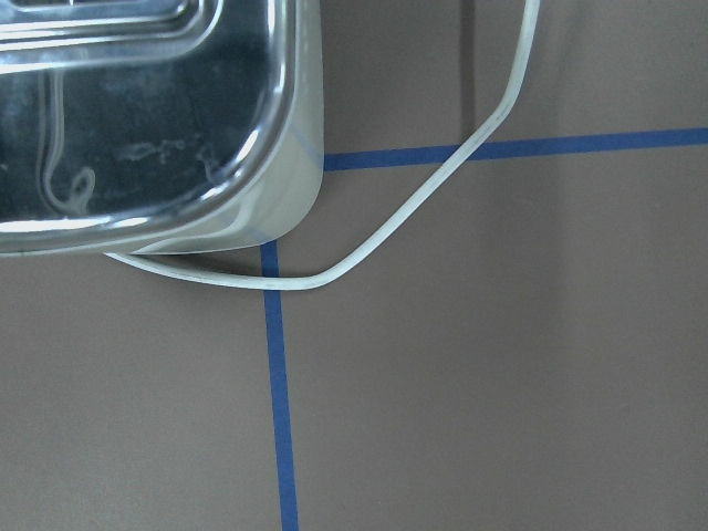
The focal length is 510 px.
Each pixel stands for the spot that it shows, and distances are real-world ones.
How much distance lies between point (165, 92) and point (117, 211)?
3.2cm

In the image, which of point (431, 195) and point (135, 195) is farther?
point (431, 195)

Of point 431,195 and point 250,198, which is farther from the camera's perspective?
point 431,195

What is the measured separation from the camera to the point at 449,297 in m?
0.318

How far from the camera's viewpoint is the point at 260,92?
0.425 ft

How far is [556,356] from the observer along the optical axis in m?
0.320

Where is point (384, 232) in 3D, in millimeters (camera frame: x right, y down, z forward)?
(19, -21, 315)

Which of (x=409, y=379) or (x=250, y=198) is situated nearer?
(x=250, y=198)

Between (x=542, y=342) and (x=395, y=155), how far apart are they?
0.484 ft

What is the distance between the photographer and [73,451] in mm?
321

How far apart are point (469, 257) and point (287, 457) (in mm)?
169

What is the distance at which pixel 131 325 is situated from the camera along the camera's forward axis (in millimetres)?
318

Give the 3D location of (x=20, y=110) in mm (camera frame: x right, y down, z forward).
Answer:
(-83, -39, 127)

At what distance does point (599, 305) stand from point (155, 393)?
28.1cm

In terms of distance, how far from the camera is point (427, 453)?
0.322m

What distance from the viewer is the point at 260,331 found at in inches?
12.54

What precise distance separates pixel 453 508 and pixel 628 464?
0.376 ft

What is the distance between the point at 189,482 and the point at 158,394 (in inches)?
2.33

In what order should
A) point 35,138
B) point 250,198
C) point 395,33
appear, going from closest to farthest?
point 35,138
point 250,198
point 395,33

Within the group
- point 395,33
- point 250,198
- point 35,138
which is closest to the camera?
point 35,138

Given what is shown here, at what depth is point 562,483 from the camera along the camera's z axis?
1.061 ft

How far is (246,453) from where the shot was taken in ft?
1.055

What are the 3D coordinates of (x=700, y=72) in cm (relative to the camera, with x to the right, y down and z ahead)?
(21.3, -12.0, 31.4)
